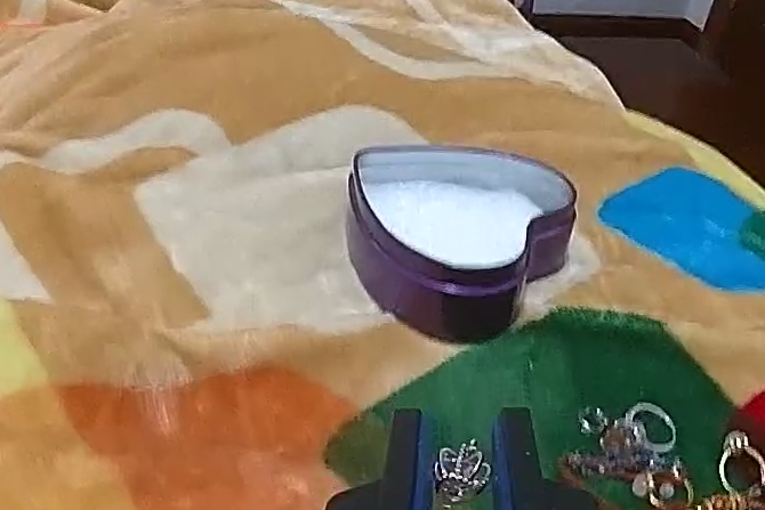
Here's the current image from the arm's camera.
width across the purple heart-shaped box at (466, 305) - 9.5 centimetres
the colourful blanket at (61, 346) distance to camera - 19.4 centimetres
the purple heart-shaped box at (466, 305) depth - 25.8 centimetres
